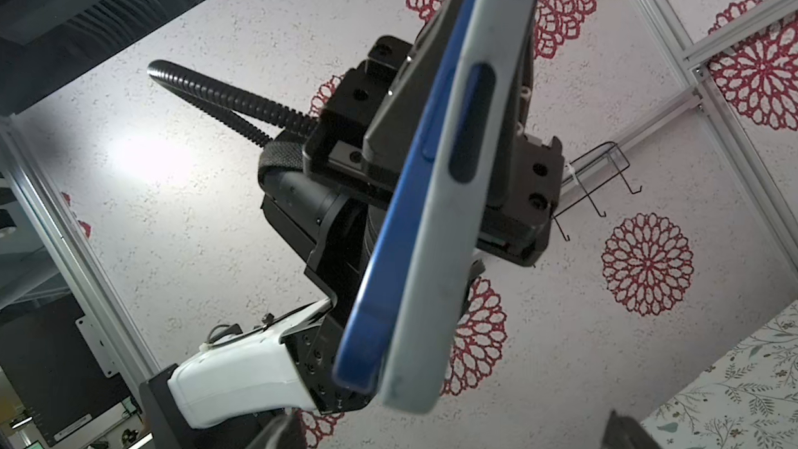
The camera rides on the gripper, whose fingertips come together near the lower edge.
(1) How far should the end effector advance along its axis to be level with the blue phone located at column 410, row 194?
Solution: Estimated 9 mm.
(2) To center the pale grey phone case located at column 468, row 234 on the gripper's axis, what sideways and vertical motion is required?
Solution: Go 3 mm to the right and 46 mm up.
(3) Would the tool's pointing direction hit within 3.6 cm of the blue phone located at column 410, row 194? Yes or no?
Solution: no
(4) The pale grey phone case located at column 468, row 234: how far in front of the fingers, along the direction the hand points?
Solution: 6 mm ahead.
